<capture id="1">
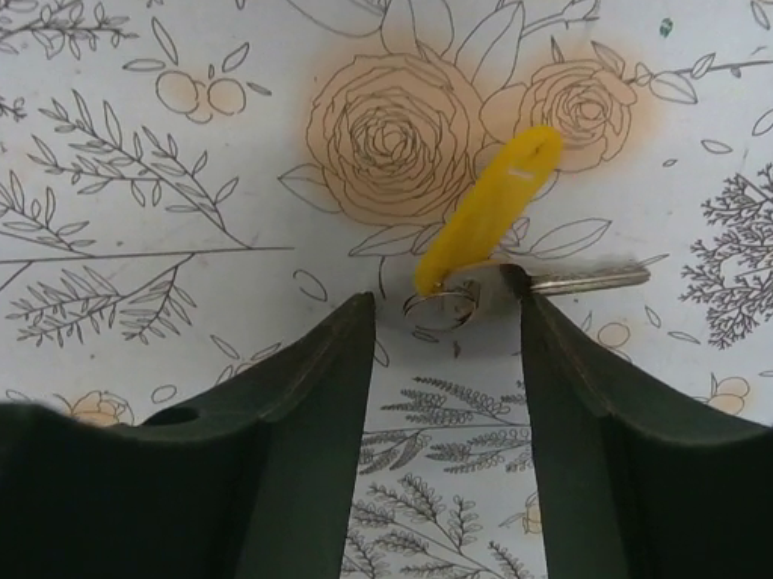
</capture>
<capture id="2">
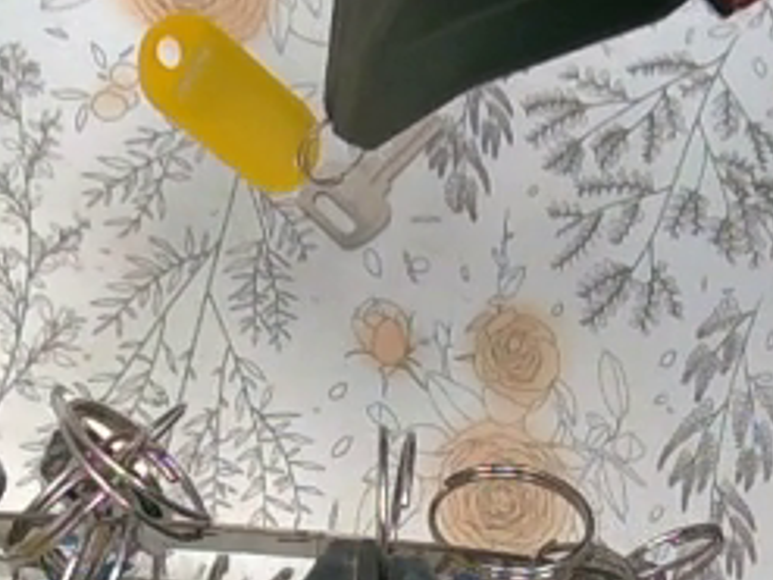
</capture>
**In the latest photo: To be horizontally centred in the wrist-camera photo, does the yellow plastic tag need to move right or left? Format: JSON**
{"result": "right"}

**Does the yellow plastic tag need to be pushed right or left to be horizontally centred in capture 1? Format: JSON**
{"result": "left"}

